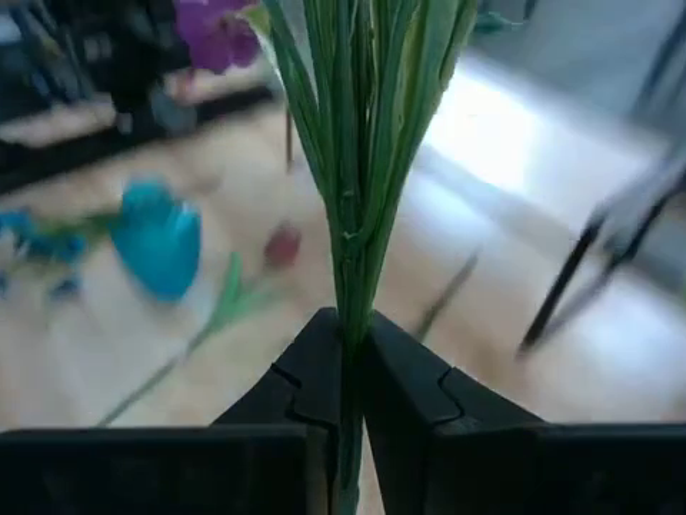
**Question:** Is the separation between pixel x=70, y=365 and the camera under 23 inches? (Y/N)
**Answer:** Y

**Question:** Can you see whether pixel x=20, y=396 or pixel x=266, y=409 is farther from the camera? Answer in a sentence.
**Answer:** When pixel x=20, y=396 and pixel x=266, y=409 are compared by camera distance, the farther is pixel x=20, y=396.

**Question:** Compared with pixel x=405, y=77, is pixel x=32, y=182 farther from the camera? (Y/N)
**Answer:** Y

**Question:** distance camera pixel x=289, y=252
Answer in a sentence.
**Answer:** Relative to the camera, pixel x=289, y=252 sits at a depth of 21.6 inches.

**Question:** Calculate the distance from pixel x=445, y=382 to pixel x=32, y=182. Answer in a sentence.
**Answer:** From pixel x=445, y=382 to pixel x=32, y=182 it is 28.1 inches.

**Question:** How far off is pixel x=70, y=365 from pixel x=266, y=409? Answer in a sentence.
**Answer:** Taking depth into account, pixel x=266, y=409 and pixel x=70, y=365 are 18.2 inches apart.

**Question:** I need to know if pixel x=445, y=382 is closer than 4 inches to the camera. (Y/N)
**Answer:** Y

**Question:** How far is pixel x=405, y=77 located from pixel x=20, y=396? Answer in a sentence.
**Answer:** Pixel x=405, y=77 and pixel x=20, y=396 are 18.8 inches apart.

